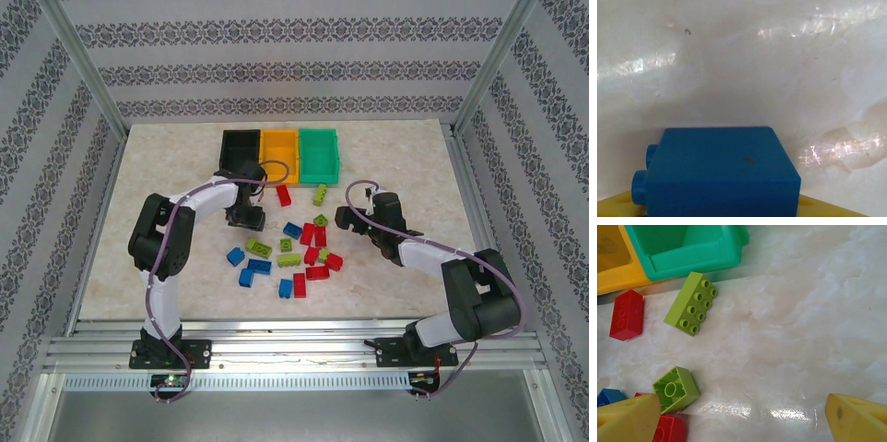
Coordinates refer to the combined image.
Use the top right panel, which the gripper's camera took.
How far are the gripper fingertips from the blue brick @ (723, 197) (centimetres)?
3 cm

